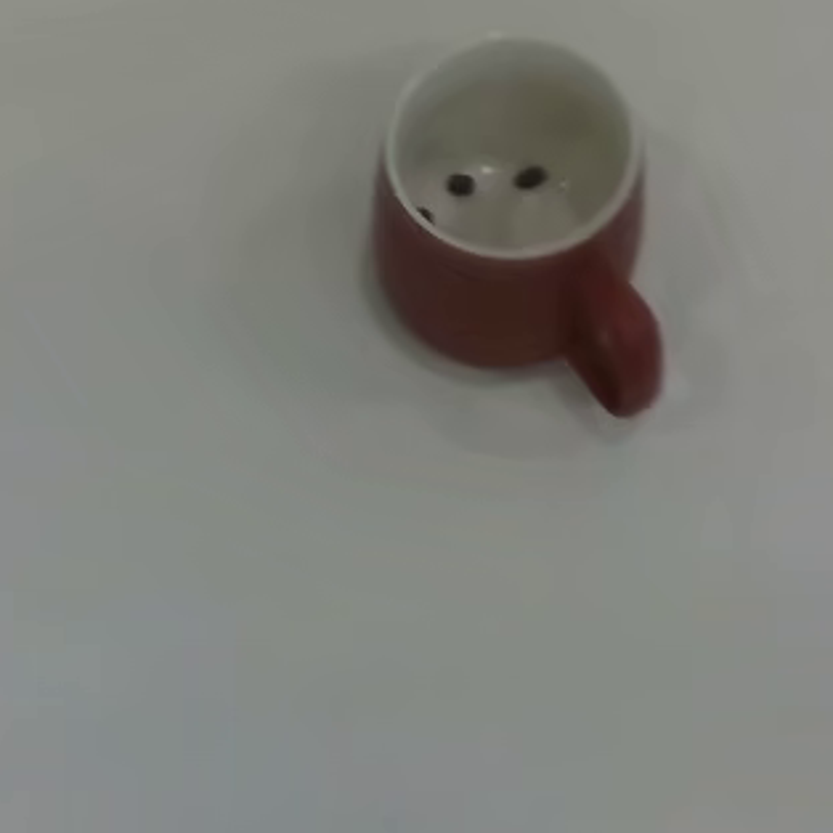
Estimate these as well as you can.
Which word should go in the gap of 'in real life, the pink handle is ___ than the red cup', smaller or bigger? smaller
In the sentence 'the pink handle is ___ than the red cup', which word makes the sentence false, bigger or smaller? bigger
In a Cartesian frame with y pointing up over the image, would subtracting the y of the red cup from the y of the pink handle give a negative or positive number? negative
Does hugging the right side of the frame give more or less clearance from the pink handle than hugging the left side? less
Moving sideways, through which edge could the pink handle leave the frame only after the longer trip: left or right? left
